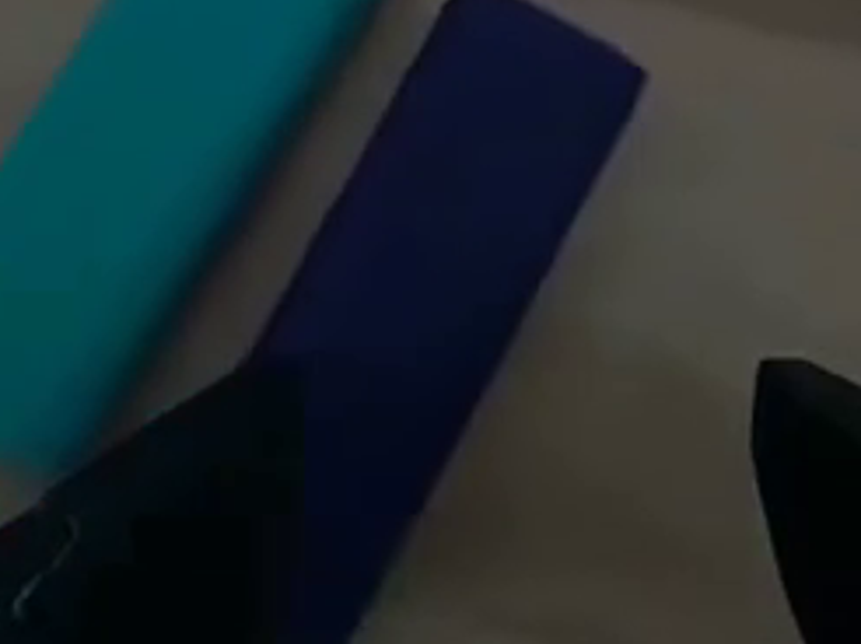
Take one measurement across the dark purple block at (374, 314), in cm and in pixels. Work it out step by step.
Physical size ≈ 2.4 cm
Edge pixels: (295, 272), (492, 379)
Apparent size = √((492 - 295)² + (379 - 272)²) = 224 px
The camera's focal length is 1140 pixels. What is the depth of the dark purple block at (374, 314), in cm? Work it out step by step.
Depth = focal length · physical size / apparent size = 1140 · 2.4 / 224 = 12.2 cm
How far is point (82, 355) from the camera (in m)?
0.120
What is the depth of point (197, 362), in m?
0.134
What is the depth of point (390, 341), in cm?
11.8
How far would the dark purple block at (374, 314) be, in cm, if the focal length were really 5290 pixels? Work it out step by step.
Depth = focal length · physical size / apparent size = 5290 · 2.4 / 224 = 56.7 cm
